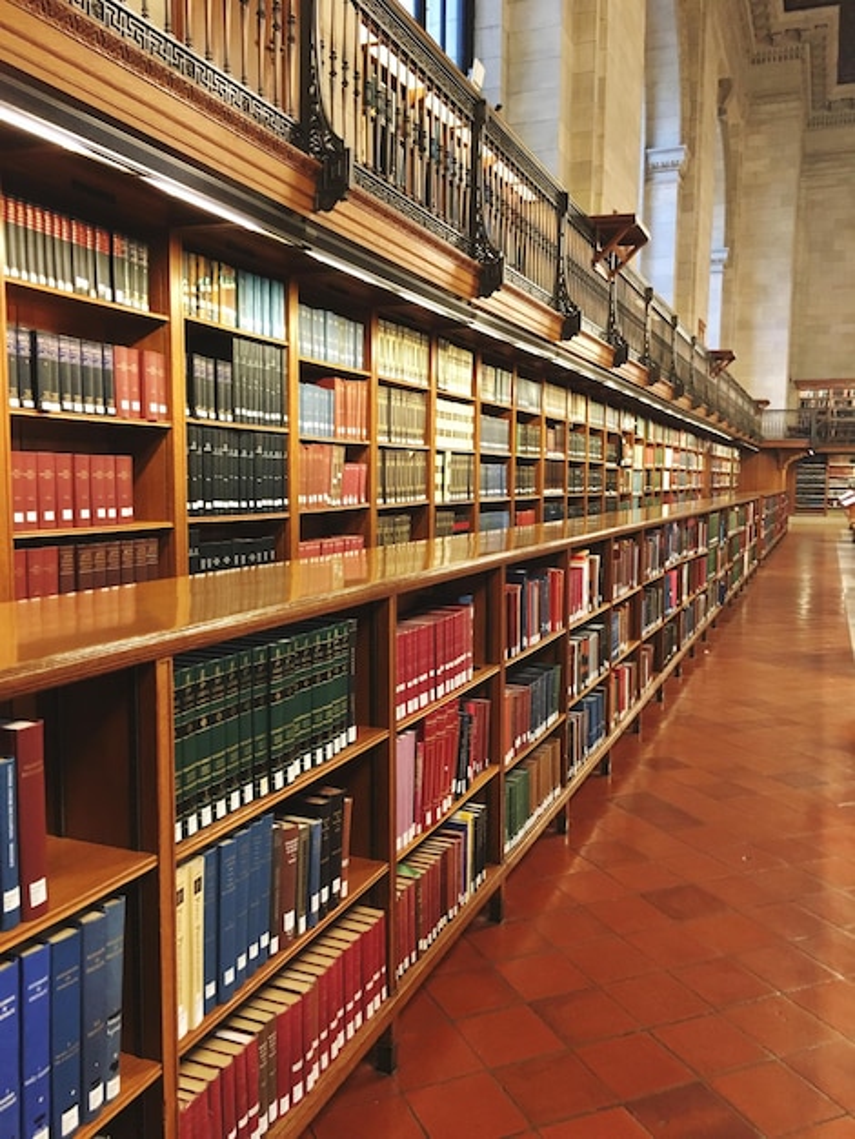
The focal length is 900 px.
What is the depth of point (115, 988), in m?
1.352
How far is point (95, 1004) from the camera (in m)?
1.317
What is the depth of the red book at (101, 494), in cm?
337.9
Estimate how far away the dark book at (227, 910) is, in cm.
164.6
